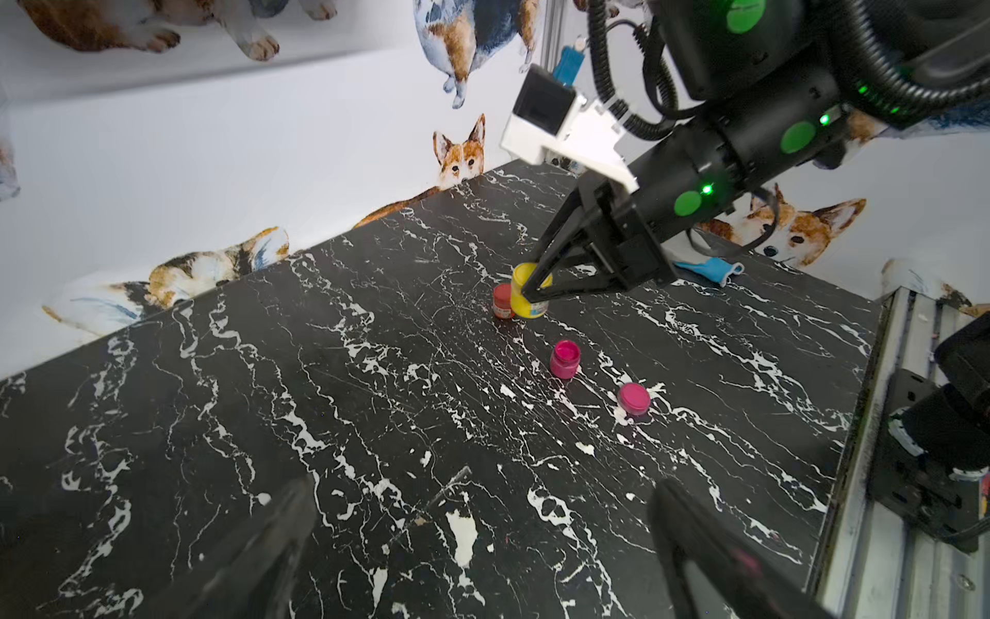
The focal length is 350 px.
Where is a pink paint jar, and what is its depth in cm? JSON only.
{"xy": [565, 359], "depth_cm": 39.9}
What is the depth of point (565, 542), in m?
0.301
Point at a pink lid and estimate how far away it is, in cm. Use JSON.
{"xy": [634, 396], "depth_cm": 39.0}
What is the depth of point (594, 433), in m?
0.370
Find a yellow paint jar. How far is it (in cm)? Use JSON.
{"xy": [531, 310], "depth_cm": 28.5}
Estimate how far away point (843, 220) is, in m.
0.560
